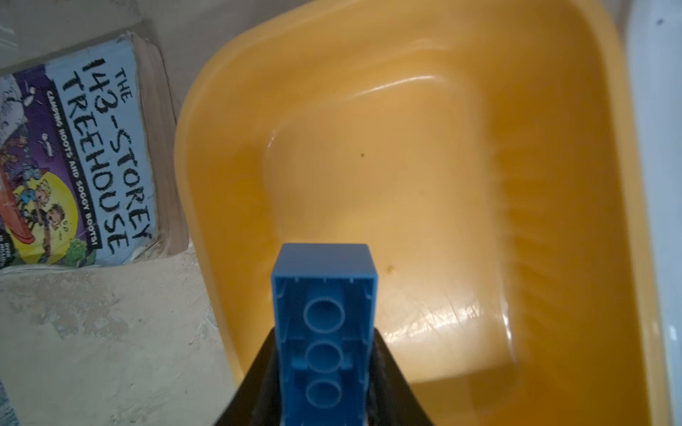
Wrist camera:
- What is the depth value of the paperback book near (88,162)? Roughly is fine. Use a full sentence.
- From where the picture was taken, the paperback book near (88,162) is about 0.15 m away.
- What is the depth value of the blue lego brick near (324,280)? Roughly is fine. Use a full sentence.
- From where the picture was taken, the blue lego brick near (324,280) is about 0.07 m away.
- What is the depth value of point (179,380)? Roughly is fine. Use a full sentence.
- From where the picture was taken, point (179,380) is about 0.20 m away.
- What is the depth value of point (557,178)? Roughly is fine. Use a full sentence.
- From where the picture was taken, point (557,178) is about 0.10 m away.
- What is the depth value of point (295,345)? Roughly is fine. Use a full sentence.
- From where the picture was taken, point (295,345) is about 0.08 m away.
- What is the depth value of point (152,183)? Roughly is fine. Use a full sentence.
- From where the picture was taken, point (152,183) is about 0.14 m away.
